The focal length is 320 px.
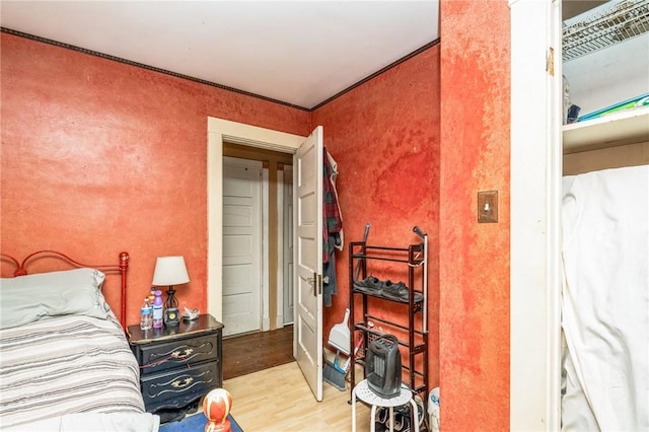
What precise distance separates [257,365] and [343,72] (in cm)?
281

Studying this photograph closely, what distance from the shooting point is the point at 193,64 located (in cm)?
243

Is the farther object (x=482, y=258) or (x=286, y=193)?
(x=286, y=193)

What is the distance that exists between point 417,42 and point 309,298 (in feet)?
6.88

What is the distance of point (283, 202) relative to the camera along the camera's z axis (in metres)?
4.35

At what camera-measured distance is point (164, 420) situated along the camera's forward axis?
2121mm

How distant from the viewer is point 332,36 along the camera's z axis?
2.04 metres

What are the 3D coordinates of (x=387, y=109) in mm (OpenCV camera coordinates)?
(488, -824, 2447)

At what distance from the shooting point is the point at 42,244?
2102 millimetres

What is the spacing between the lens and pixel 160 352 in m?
2.14

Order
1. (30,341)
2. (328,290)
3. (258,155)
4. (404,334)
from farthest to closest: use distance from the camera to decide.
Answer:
(258,155)
(328,290)
(404,334)
(30,341)

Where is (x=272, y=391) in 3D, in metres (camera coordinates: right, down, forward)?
(-0.43, 1.45, 2.62)

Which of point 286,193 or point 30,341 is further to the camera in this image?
point 286,193

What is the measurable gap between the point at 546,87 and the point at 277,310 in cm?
400

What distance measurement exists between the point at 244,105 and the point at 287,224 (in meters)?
1.90

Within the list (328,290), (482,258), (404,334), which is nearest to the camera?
(482,258)

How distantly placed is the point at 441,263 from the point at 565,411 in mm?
530

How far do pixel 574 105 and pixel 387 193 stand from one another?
1411 millimetres

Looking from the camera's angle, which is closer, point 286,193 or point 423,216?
point 423,216

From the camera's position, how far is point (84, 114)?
2.24 meters

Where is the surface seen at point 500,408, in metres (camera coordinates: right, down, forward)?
(0.55, 0.60, 1.00)

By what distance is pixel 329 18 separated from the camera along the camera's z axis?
1.87 metres

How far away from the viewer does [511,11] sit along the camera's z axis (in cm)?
97
